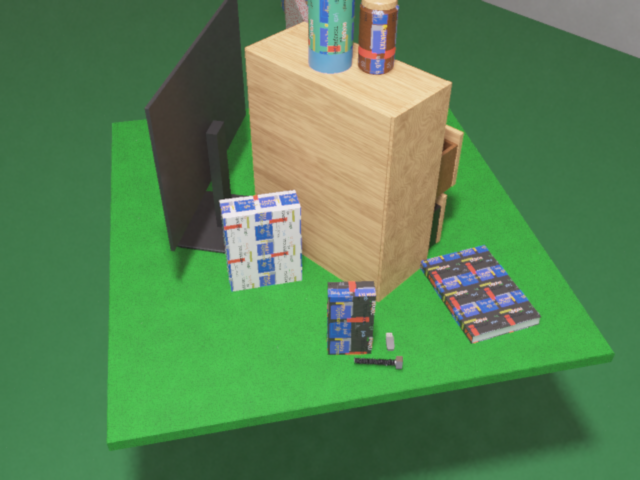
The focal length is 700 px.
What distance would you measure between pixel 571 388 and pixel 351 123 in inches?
50.34

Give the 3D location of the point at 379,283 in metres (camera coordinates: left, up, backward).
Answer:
(-0.128, -0.094, -1.514)

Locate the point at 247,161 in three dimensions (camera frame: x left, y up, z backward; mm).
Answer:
(202, 218, -1953)

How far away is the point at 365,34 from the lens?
4.288 ft

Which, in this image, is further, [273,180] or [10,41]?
[10,41]

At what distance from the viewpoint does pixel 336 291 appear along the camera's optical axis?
1334 mm

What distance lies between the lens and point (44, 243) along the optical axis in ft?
8.643

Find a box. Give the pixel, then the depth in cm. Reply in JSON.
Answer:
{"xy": [262, 239], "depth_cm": 149.3}

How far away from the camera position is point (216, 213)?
1.697 meters

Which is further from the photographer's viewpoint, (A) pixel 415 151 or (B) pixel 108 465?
(B) pixel 108 465

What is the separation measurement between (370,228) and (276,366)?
33.8 cm

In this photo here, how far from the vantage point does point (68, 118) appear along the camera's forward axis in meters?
3.296

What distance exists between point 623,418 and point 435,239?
0.903m

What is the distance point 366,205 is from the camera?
4.622 feet

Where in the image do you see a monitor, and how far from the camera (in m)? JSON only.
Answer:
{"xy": [199, 132], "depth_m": 1.510}

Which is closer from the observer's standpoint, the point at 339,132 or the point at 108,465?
the point at 339,132

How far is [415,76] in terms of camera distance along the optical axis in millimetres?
1354

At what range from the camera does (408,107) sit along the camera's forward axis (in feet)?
4.156

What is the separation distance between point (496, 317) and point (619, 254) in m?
1.341
